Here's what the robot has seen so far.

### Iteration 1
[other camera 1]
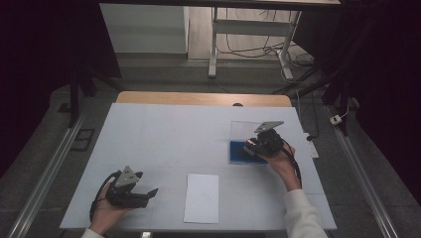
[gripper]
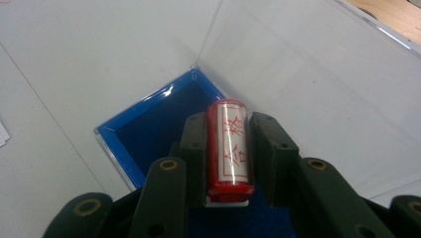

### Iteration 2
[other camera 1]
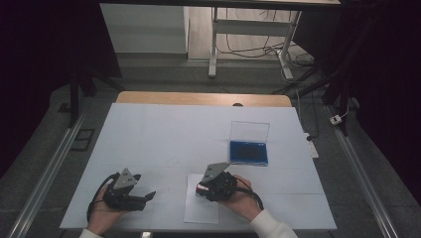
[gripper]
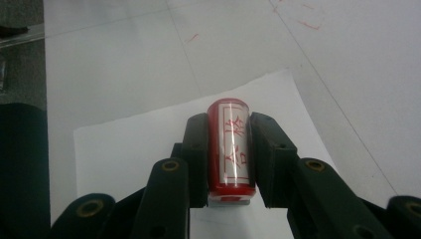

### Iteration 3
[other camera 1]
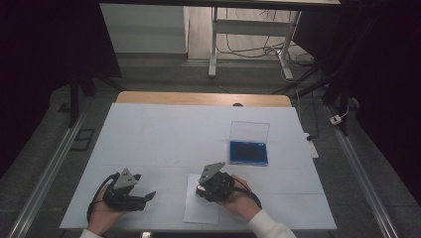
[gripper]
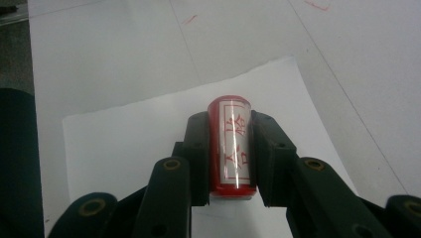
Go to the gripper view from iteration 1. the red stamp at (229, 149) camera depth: 3.4 inches
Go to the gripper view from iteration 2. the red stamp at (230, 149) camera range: 3.4 inches
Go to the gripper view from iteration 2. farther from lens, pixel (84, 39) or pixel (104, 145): Pixel (84, 39)
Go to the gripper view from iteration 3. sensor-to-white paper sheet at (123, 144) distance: 5.1 inches
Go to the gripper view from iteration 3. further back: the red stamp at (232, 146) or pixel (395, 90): Pixel (395, 90)
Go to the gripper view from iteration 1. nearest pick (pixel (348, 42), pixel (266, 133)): Pixel (266, 133)
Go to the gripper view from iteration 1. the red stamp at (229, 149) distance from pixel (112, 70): 5.5 inches
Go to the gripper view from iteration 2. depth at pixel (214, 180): 3.2 inches
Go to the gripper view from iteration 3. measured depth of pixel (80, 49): 6.1 inches
